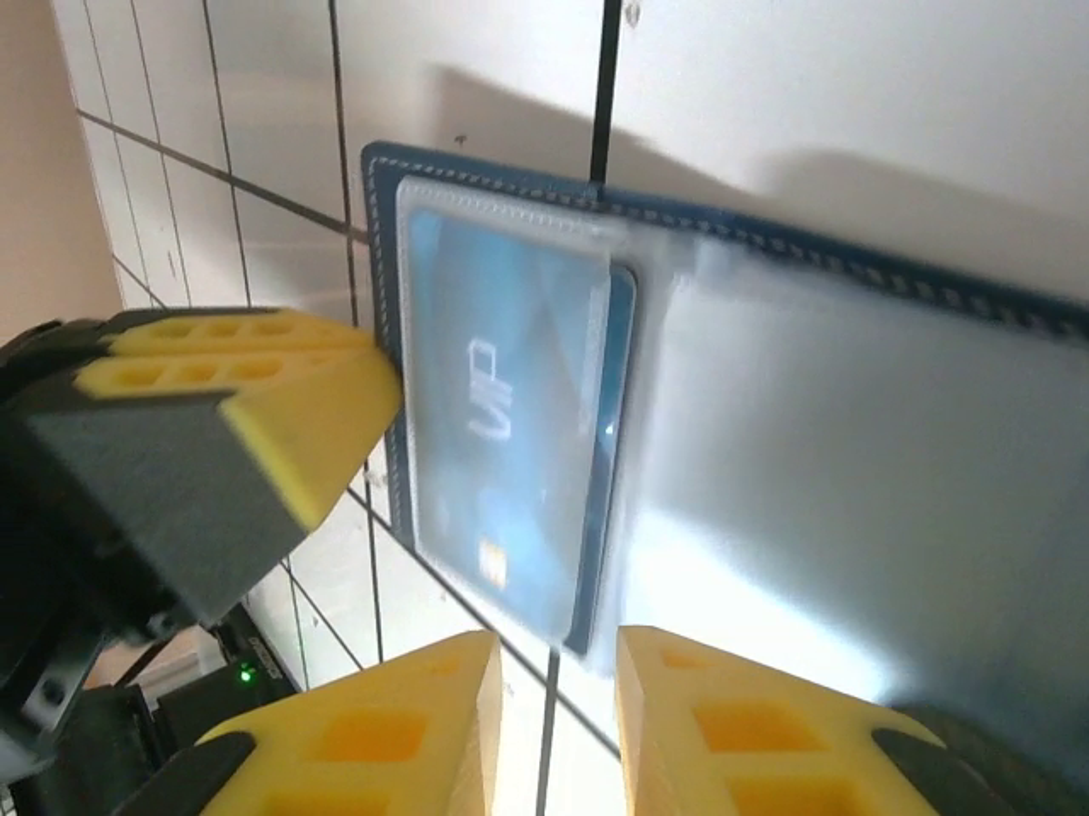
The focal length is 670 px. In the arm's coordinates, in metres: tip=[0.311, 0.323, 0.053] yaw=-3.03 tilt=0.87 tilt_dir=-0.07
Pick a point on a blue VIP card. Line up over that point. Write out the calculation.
Blue VIP card: at (516, 315)
Where the gripper would land: (705, 576)
Error right in the image ≈ -0.038 m
Error up in the image ≈ 0.040 m
Image right, in the arm's axes = (cos(yaw), sin(yaw)) = (cos(-3.03), sin(-3.03)) = (-0.994, -0.111)
Image up, in the arm's axes = (-sin(yaw), cos(yaw)) = (0.111, -0.994)
Move = error right * image right + error up * image up = -0.038 * (-0.994, -0.111) + 0.040 * (0.111, -0.994) = (0.042, -0.036) m
New position = tip + move = (0.311, 0.323) + (0.042, -0.036) = (0.353, 0.287) m
Distance to move = sqrt(0.042^2 + (-0.036)^2) = 0.055 m
Lined up before moving (within 0.02 m)? 0.055 >= 0.02, so no
